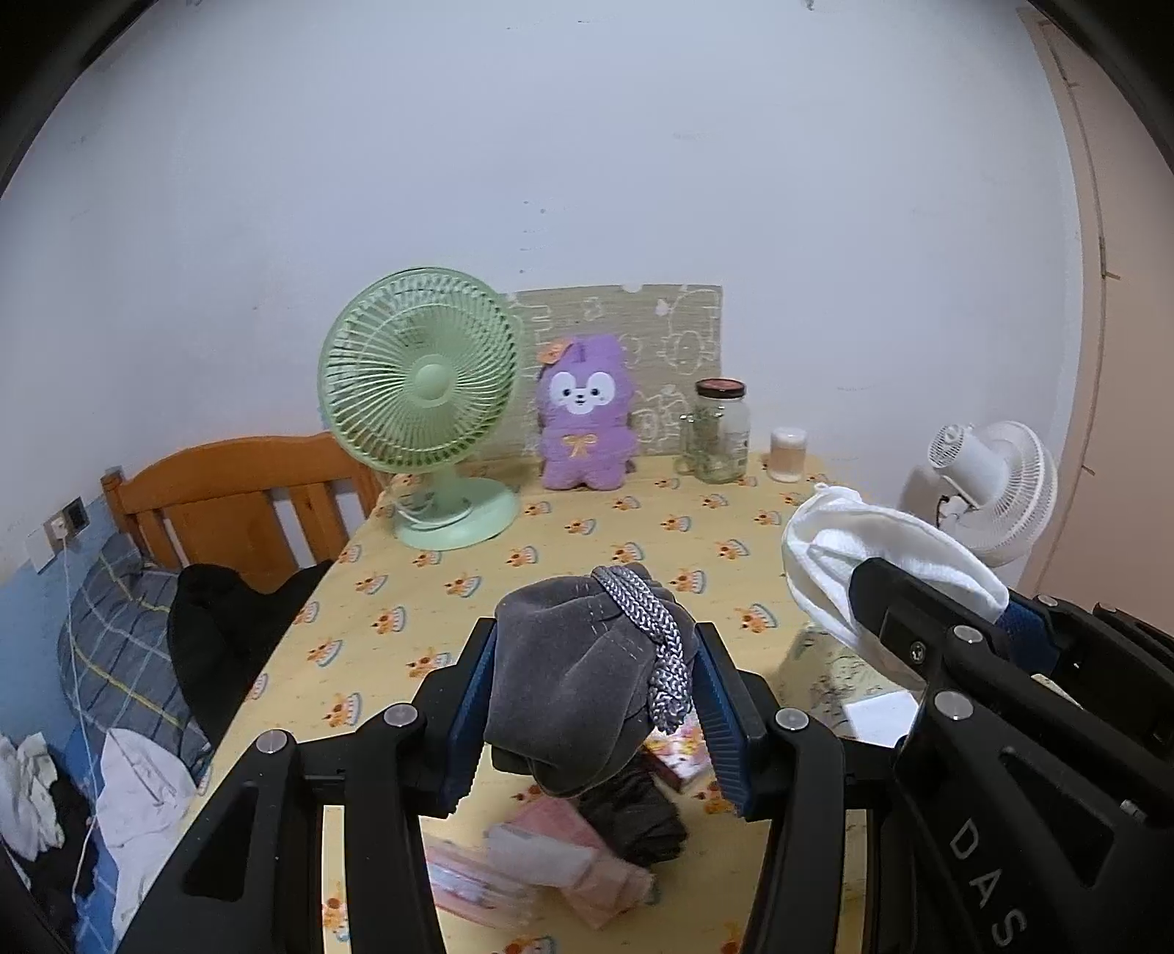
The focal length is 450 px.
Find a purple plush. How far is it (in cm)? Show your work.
Position in the image: (588, 426)
Edge pixels: (583, 338), (590, 489)
Size in the image = sqrt((590 - 583)^2 + (489 - 338)^2) = 151 px
True size: about 22.5 cm
Distance from the camera = focal length * true size / size in the image = 450 * 22.5 / 151 = 67.1 cm
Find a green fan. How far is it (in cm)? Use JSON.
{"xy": [422, 403], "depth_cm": 40.8}
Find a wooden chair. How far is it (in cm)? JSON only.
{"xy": [226, 498], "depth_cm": 72.0}
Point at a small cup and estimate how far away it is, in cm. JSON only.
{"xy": [787, 443], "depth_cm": 61.2}
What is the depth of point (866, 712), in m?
0.267
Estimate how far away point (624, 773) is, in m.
0.244
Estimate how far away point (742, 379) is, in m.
0.692
